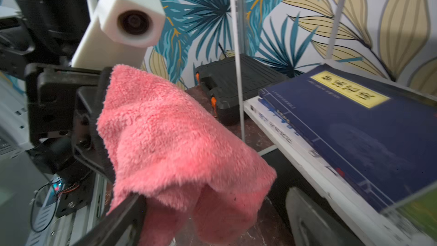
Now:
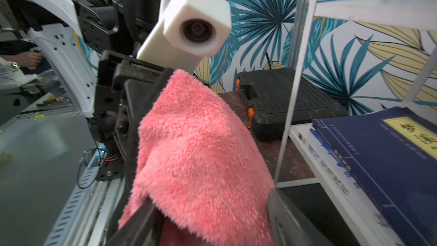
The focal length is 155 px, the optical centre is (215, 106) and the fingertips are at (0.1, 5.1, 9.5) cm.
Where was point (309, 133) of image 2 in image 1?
[258, 102]
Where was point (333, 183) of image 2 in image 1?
[280, 137]
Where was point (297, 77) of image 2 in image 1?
[236, 55]
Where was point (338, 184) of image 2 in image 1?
[284, 137]
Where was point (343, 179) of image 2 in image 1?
[287, 132]
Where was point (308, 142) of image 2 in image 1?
[258, 110]
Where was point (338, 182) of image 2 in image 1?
[284, 135]
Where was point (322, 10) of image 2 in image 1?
out of view
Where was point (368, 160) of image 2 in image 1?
[301, 111]
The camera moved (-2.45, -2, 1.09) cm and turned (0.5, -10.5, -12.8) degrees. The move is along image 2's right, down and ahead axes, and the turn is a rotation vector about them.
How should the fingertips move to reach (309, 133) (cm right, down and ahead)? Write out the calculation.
Same point in image 1: (258, 102)
Lens distortion: small
Corrected for the turn = (258, 102) rotated by (-0.5, 10.5, 12.8) degrees = (290, 117)
Shift in x = 290 - 309 = -19 px
Pixels from centre = 290 - 215 = 75 px
Depth = (focal length * move right - pixels from centre * move ahead) / shift = (155 * (-2.45) - 75 * 1.09) / (-19) = (-379.75 - 81.75) / (-19) = -461.5 / (-19) = 24.3 cm
Right of the camera ~ 14.8 cm
Down from the camera ~ 3.8 cm
Offset = (right, down, depth) - fingertips = (14.8, 3.8, 24.3) - (0.1, 5.1, 9.5) = (14.7, -1.3, 14.8) cm
Between the fingers? no
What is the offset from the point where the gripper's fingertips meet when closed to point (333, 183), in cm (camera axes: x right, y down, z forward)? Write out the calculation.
Same point in image 1: (280, 137)
Lens distortion: small
Corrected for the turn = (280, 137) rotated by (-0.5, 10.5, 12.8) degrees = (307, 160)
Shift in x = 307 - 333 = -26 px
Pixels from centre = 307 - 215 = 92 px
Depth = (focal length * move right - pixels from centre * move ahead) / shift = (155 * (-2.45) - 92 * 1.09) / (-26) = (-379.75 - 100.28) / (-26) = -480.03 / (-26) = 18.5 cm
Right of the camera ~ 14.1 cm
Down from the camera ~ 8.5 cm
Offset = (right, down, depth) - fingertips = (14.1, 8.5, 18.5) - (0.1, 5.1, 9.5) = (14.0, 3.4, 9.0) cm
Between the fingers? no
